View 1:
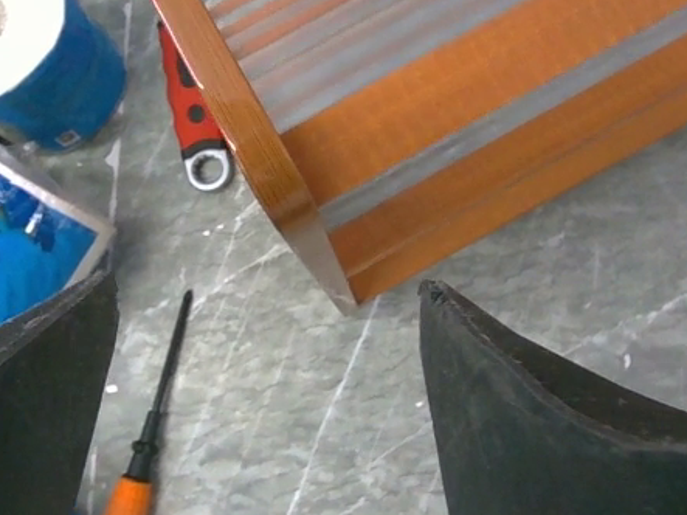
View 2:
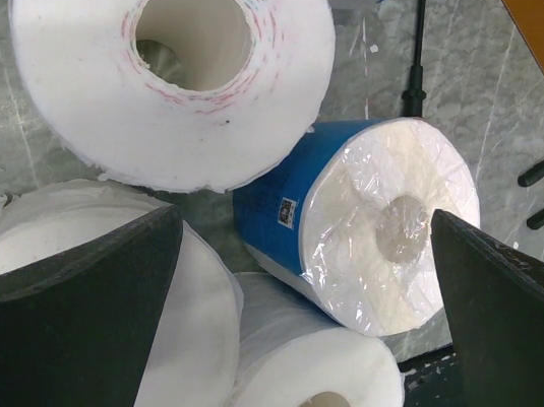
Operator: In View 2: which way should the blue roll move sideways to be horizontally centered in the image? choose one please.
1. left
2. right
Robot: 1. left
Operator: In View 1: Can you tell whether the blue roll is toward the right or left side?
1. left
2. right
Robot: 1. left
